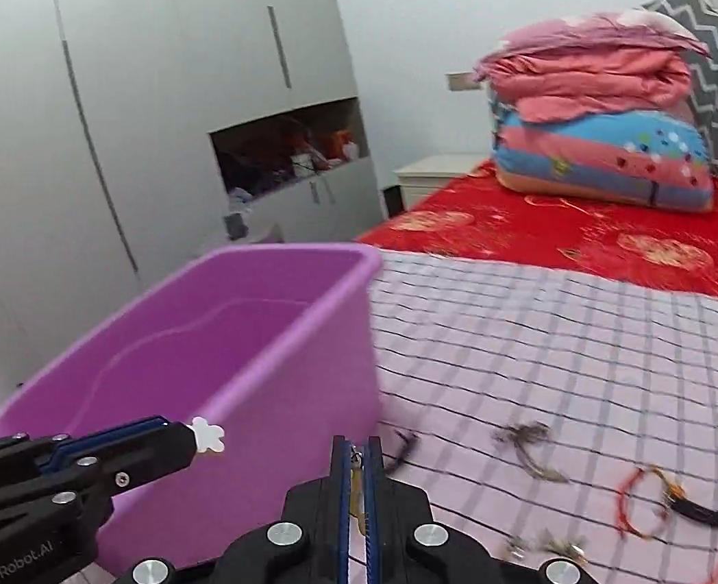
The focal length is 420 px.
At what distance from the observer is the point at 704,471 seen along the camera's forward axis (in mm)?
280

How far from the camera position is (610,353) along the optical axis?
469 millimetres

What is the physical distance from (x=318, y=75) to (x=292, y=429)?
2.159 m

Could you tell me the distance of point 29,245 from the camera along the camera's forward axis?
1.138 m

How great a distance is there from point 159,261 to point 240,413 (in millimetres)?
1528

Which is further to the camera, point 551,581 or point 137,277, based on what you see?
point 137,277

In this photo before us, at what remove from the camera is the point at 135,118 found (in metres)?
1.363

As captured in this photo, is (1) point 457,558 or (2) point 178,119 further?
(2) point 178,119

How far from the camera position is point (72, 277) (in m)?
1.285

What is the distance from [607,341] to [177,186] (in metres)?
1.593

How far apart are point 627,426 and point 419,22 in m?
2.167

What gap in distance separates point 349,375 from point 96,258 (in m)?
1.393

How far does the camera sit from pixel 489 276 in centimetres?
71.3

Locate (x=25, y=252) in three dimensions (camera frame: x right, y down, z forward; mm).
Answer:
(-1154, -188, 1129)

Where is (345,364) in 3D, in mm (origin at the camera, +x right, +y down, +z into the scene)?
(-11, 61, 355)

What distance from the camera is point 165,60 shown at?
1.400 m

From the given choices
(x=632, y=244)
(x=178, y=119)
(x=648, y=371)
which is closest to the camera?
(x=648, y=371)

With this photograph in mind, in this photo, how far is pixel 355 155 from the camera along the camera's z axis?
2446mm

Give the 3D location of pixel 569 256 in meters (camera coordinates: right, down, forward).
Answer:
(0.408, -0.081, 0.749)

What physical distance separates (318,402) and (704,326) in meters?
0.572

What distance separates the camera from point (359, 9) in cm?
200.4

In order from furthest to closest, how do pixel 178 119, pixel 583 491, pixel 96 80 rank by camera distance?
pixel 178 119, pixel 96 80, pixel 583 491

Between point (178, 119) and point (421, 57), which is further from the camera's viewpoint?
point (421, 57)
